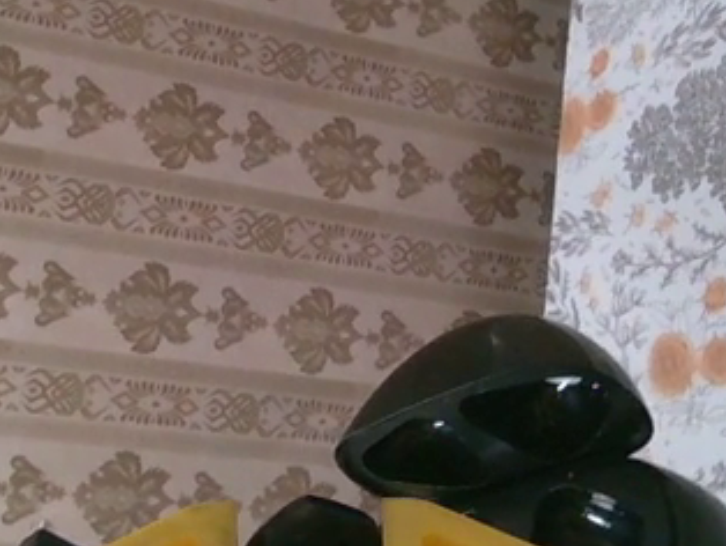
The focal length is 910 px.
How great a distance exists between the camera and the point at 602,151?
26.69 inches

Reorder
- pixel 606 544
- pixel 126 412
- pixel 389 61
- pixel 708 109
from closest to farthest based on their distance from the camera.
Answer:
pixel 606 544, pixel 708 109, pixel 126 412, pixel 389 61

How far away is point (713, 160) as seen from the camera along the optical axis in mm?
570

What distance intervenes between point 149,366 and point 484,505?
1.922ft

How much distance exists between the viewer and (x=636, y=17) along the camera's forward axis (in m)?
0.66

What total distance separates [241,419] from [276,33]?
1.017 ft

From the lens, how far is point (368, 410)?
0.13 metres

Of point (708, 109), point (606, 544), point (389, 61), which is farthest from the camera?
point (389, 61)

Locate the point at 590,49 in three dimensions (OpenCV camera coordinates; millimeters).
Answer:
(177, -174, 706)

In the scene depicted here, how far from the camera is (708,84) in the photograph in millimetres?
582

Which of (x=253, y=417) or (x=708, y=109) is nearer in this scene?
(x=708, y=109)

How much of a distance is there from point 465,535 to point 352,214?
66.5 centimetres

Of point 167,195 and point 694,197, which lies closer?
point 694,197

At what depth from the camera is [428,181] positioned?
30.40 inches

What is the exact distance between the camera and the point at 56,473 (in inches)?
25.78

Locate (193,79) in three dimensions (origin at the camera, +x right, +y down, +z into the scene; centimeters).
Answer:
(-13.4, -15.3, 69.8)

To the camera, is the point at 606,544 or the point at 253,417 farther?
the point at 253,417

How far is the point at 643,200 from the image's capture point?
2.056ft

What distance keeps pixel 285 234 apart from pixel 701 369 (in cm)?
32.3

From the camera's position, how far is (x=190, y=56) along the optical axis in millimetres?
697

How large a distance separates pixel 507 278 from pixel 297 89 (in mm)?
245

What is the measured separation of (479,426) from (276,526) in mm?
39

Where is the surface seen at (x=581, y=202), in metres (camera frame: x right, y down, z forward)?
(0.164, -0.054, 0.692)
